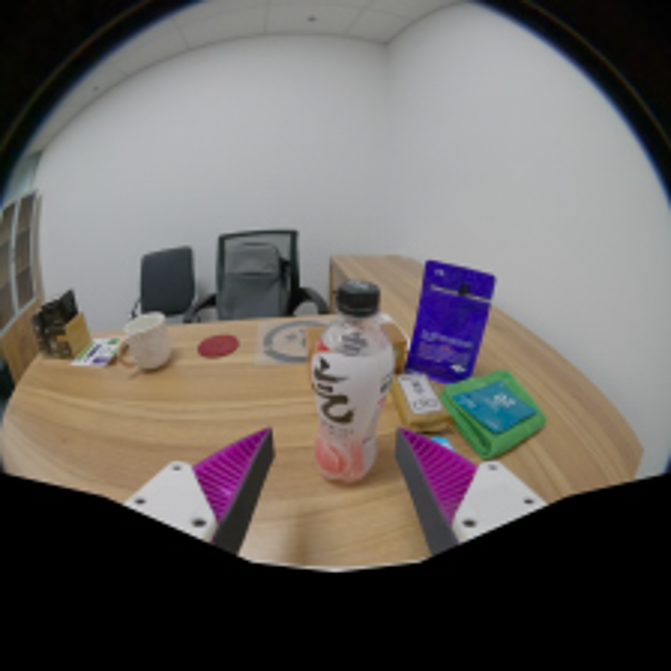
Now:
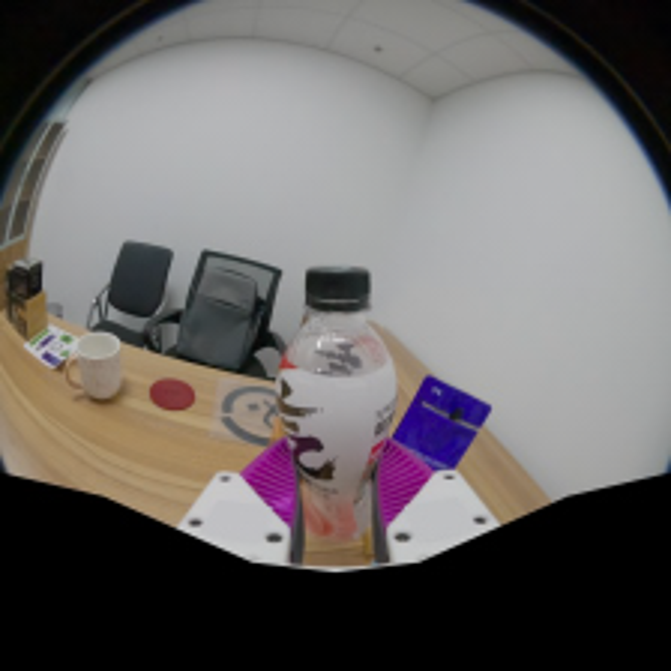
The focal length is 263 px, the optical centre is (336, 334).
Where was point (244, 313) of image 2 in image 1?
[272, 276]
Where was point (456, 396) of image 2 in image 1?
[460, 273]
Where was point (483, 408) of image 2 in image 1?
[488, 280]
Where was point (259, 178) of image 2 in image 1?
[249, 158]
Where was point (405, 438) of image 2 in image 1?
[424, 322]
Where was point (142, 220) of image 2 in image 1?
[153, 232]
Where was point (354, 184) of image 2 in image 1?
[340, 135]
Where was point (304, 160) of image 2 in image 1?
[285, 130]
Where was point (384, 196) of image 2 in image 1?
[372, 138]
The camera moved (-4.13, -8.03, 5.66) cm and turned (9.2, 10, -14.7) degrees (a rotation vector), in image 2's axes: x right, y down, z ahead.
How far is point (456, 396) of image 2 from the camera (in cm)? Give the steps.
Match in image 1: (460, 273)
Lens distortion: too large to triangulate
Estimated depth ≈ 34.4 cm
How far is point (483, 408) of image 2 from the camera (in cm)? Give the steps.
Match in image 1: (488, 280)
Lens distortion: too large to triangulate
Estimated depth ≈ 32.9 cm
